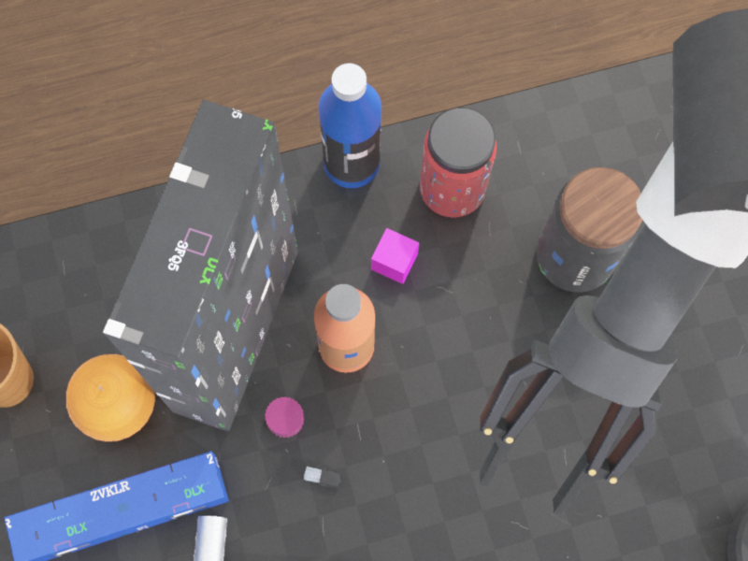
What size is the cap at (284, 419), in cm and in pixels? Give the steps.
Physical size: about 3.7 cm
Edge pixels: (284, 397), (284, 437)
Size in pixels = 437 - 397 = 40 px
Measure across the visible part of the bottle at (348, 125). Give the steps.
Physical size: about 5.5 cm
Edge pixels: (320, 125), (380, 125)
Size in pixels = 380 - 320 = 60 px
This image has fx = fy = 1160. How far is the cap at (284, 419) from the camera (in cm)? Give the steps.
Depth = focal length * physical size / size in pixels = 1160 * 3.7 / 40 = 107.3 cm
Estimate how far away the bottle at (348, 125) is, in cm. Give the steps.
Depth = focal length * physical size / size in pixels = 1160 * 5.5 / 60 = 106.3 cm
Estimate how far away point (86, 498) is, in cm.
104.9
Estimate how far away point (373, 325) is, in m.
1.029
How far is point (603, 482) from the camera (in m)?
1.092
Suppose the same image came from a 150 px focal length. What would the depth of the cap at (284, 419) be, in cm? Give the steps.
Depth = focal length * physical size / size in pixels = 150 * 3.7 / 40 = 13.9 cm
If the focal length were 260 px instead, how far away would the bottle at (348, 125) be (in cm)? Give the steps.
Depth = focal length * physical size / size in pixels = 260 * 5.5 / 60 = 23.8 cm
